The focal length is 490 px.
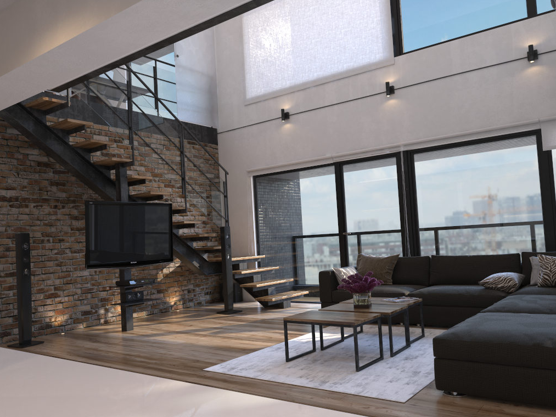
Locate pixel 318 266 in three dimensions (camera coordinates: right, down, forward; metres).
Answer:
(0.60, 0.86, 7.21)

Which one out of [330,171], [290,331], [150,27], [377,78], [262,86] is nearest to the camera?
[150,27]

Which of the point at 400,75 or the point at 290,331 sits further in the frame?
the point at 400,75

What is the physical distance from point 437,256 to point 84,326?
4.44m

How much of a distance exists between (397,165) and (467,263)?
5.57 feet

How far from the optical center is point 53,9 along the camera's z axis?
3.00m

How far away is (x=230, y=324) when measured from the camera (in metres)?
5.78

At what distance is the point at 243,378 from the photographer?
3.46 m

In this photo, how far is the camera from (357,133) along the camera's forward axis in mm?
6792

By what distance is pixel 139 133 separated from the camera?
5.90 meters

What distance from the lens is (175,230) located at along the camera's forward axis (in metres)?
6.78

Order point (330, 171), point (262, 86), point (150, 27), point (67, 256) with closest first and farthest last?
point (150, 27), point (67, 256), point (330, 171), point (262, 86)

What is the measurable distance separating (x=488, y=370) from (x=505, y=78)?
4093 millimetres

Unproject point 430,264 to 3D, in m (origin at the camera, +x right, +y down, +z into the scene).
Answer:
(1.78, 0.65, 5.69)

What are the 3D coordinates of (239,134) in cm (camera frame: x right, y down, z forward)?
(-64, -123, 811)

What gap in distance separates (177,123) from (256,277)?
2730 mm

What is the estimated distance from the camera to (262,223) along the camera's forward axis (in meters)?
7.87

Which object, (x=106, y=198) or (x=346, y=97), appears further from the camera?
(x=346, y=97)

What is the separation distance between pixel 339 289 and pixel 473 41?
3387mm

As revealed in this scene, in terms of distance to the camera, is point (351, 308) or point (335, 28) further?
point (335, 28)

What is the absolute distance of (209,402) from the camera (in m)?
0.81

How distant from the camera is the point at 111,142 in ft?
18.5

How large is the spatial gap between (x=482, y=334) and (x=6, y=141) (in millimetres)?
5336
